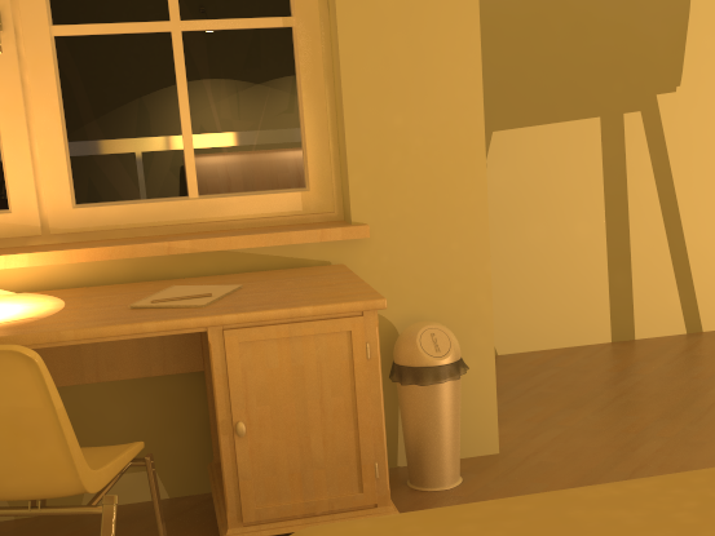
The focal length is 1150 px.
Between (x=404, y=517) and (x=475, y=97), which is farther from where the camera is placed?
(x=475, y=97)

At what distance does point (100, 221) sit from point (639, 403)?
214 cm

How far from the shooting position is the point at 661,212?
17.8 feet

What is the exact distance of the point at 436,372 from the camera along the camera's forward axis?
3534mm

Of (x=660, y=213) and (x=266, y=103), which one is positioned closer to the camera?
(x=266, y=103)

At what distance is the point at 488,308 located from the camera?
386 centimetres

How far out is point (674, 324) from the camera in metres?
5.52

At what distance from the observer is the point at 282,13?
3758 mm

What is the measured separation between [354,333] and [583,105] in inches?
103

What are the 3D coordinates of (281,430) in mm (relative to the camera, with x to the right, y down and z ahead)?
(-204, 437, 3079)

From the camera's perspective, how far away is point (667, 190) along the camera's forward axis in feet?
17.7

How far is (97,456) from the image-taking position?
2.84 metres

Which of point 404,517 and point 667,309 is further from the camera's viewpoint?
point 667,309

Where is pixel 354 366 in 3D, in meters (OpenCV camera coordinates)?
(-0.01, 0.26, 3.08)

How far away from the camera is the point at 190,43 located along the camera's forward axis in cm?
372

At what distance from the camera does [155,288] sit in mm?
3467

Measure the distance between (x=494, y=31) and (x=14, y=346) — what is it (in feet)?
10.6

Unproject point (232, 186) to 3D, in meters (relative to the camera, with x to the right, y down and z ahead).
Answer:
(-0.40, -0.26, 3.80)

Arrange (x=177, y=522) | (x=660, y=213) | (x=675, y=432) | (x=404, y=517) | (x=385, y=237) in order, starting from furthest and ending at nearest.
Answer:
(x=660, y=213), (x=675, y=432), (x=385, y=237), (x=177, y=522), (x=404, y=517)

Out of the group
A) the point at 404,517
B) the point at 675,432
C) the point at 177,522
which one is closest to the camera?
the point at 404,517

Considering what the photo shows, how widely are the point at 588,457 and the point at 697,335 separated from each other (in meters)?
1.91

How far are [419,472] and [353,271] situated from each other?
0.68m

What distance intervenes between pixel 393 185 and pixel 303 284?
1.85ft
